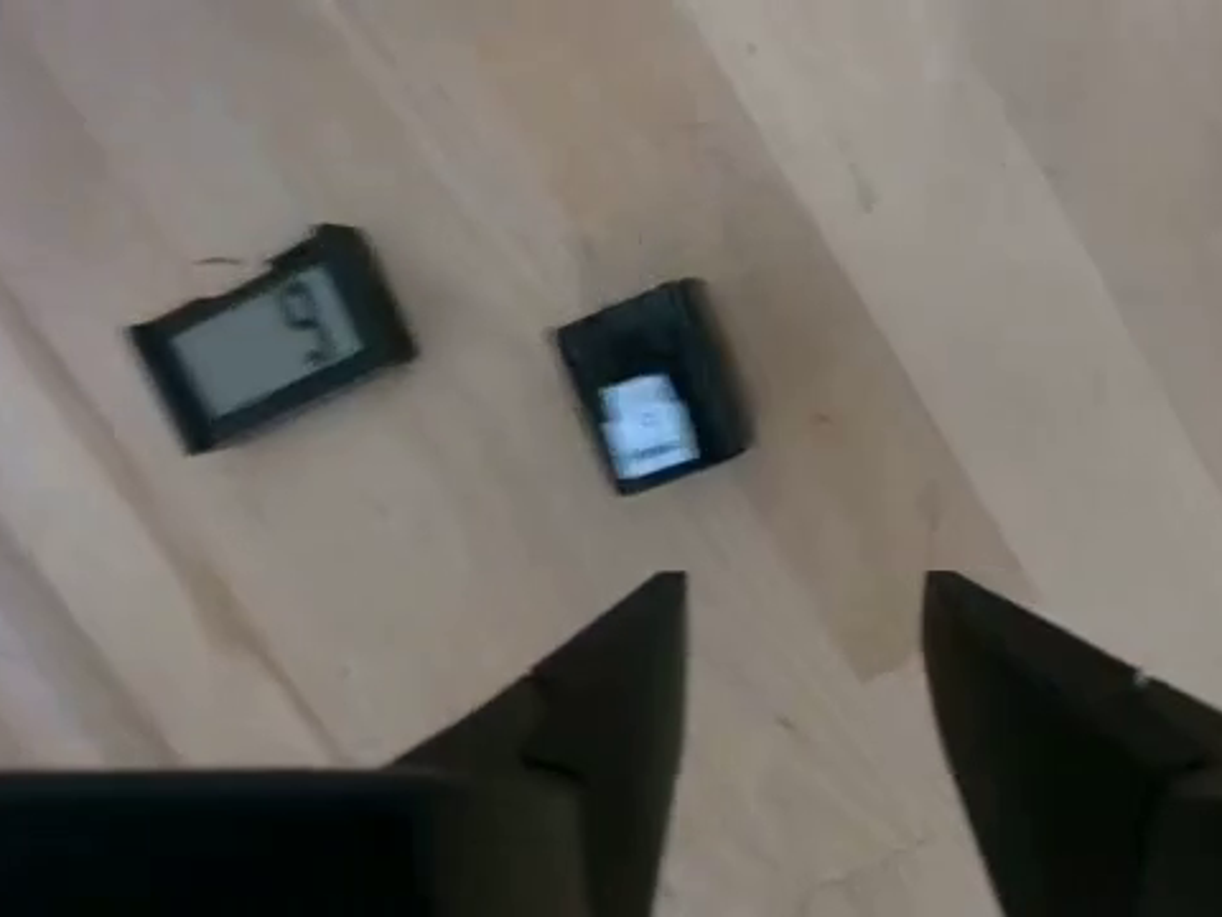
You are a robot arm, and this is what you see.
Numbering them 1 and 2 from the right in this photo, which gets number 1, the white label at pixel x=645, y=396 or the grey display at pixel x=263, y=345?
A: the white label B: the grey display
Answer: A
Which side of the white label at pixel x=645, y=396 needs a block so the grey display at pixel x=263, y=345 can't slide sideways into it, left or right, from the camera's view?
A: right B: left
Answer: B
